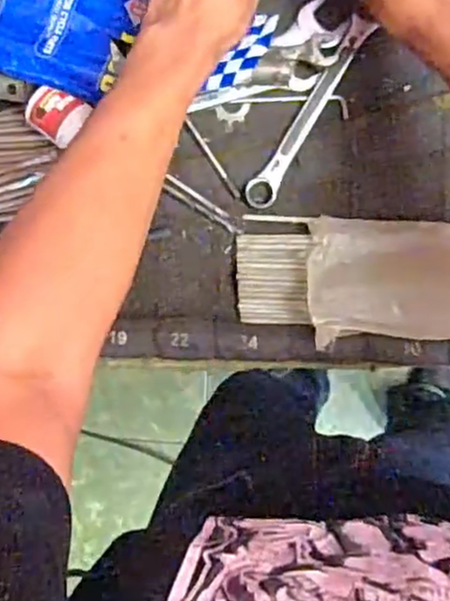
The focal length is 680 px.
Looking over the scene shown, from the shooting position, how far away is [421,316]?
496 millimetres

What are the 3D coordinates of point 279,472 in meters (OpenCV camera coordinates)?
(0.043, 0.140, 0.598)

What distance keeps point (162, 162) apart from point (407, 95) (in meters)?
0.231

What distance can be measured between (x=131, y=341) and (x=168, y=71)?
22.6 cm

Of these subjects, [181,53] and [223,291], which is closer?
[181,53]

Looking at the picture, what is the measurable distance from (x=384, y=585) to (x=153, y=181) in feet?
0.757

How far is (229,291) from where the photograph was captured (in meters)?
0.549

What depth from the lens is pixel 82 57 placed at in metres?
0.492

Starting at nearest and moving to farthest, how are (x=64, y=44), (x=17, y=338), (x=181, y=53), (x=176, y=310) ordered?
(x=17, y=338) → (x=181, y=53) → (x=64, y=44) → (x=176, y=310)

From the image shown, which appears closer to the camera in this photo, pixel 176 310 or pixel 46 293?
pixel 46 293

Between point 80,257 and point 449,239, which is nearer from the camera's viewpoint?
point 80,257

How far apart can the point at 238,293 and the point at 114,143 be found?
0.213 m

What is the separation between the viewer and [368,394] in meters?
1.347

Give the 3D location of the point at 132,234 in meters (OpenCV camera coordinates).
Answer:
(-0.052, -0.037, 0.376)

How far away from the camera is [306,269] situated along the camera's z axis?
52.8 centimetres

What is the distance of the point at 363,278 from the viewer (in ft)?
1.664

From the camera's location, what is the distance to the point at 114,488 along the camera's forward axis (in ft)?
4.438

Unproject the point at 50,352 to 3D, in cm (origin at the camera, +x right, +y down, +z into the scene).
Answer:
(-8.2, 2.4, 31.8)

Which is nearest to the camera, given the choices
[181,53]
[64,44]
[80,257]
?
[80,257]

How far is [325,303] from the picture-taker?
19.99 inches

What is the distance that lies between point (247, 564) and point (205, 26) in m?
0.311

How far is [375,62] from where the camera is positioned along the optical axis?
52.0cm

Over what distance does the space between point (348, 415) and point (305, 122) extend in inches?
35.45
